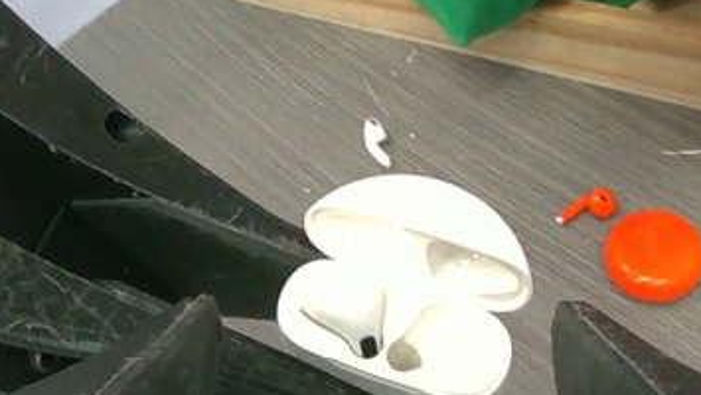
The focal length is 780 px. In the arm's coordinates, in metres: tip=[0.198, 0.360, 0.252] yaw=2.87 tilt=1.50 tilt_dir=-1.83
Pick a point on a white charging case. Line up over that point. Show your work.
White charging case: pixel (415, 236)
Going straight down, the gripper lands at: (387, 326)
Error right in the picture ≈ 0.009 m
Error up in the picture ≈ 0.014 m
Picture right, in the arm's axes = (cos(yaw), sin(yaw)) = (cos(2.87), sin(2.87)) = (-0.963, 0.268)
Picture up, in the arm's axes = (-sin(yaw), cos(yaw)) = (-0.268, -0.963)
Move = error right × picture right + error up × picture up = 0.009 × (-0.963, 0.268) + 0.014 × (-0.268, -0.963) = (-0.012, -0.011) m
New position = tip + move = (0.198, 0.360) + (-0.012, -0.011) = (0.186, 0.349) m
Distance to move = √((-0.012)² + (-0.011)²) = 0.016 m
Lined up to begin with (within 0.02 m)? 0.016 < 0.02, so yes
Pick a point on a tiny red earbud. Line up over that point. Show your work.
Tiny red earbud: pixel (599, 204)
Going straight down, the gripper lands at: (387, 326)
Error right in the picture ≈ 0.069 m
Error up in the picture ≈ 0.177 m
Picture right, in the arm's axes = (cos(yaw), sin(yaw)) = (cos(2.87), sin(2.87)) = (-0.963, 0.268)
Picture up, in the arm's axes = (-sin(yaw), cos(yaw)) = (-0.268, -0.963)
Move = error right × picture right + error up × picture up = 0.069 × (-0.963, 0.268) + 0.177 × (-0.268, -0.963) = (-0.114, -0.152) m
New position = tip + move = (0.198, 0.360) + (-0.114, -0.152) = (0.084, 0.208) m
Distance to move = √((-0.114)² + (-0.152)²) = 0.190 m
Lined up to begin with (within 0.02 m)? 0.190 ≥ 0.02, so no
